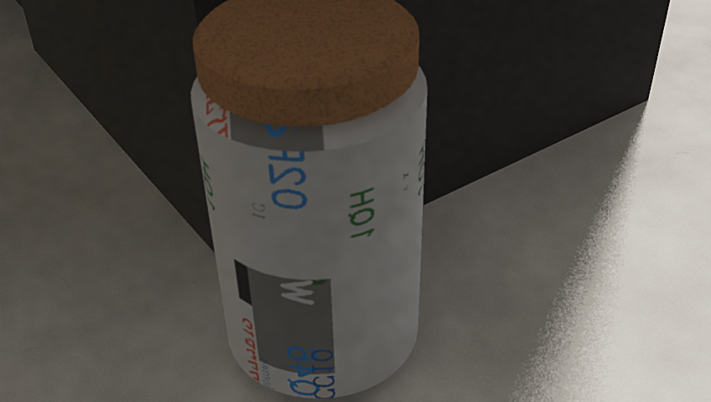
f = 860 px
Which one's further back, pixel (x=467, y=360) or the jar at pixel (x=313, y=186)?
pixel (x=467, y=360)

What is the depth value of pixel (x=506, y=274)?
36.0 cm

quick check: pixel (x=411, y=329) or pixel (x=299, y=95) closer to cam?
pixel (x=299, y=95)

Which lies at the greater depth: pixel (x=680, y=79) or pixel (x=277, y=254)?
pixel (x=680, y=79)

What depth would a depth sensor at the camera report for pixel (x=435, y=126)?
37.5 cm

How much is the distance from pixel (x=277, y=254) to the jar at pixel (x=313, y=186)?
3.0 cm

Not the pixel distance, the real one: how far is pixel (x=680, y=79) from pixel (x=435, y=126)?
18.7 cm

